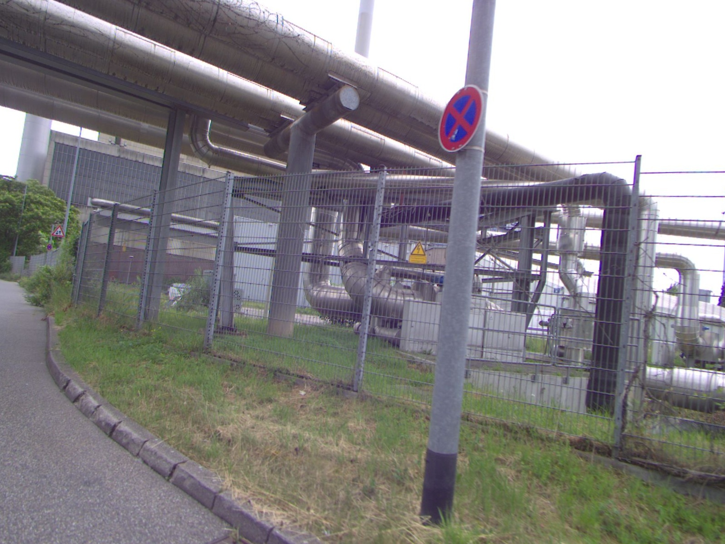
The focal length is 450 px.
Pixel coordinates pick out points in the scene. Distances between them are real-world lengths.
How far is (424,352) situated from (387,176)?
5.60 metres

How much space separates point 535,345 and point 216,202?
1676cm

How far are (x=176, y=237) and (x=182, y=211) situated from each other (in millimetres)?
436

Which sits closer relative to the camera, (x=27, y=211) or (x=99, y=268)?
(x=99, y=268)

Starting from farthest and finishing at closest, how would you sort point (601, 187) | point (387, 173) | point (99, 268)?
1. point (99, 268)
2. point (387, 173)
3. point (601, 187)

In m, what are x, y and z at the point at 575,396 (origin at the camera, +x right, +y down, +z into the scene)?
(4.09, 2.30, 8.56)

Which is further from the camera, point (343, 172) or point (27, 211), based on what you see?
point (27, 211)

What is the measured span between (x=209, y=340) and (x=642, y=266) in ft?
17.1

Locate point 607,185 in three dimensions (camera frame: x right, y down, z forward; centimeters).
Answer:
(223, -75, 410)

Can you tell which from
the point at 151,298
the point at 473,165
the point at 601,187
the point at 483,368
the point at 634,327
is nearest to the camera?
the point at 473,165

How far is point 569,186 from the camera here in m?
4.23

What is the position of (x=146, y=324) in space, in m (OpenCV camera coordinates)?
(-3.84, 0.90, 7.87)

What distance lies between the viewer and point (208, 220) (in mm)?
6628

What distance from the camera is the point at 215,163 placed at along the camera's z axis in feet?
34.7

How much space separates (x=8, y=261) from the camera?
5092 centimetres

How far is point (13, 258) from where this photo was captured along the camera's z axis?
169 feet

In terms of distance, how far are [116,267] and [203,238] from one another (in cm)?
383

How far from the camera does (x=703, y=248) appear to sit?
371 cm

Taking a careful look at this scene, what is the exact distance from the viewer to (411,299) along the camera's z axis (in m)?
9.92

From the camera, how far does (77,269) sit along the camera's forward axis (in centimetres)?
1329

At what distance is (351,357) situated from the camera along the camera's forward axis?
743 cm

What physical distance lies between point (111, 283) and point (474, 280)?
8.86 m

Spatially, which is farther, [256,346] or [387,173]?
[256,346]
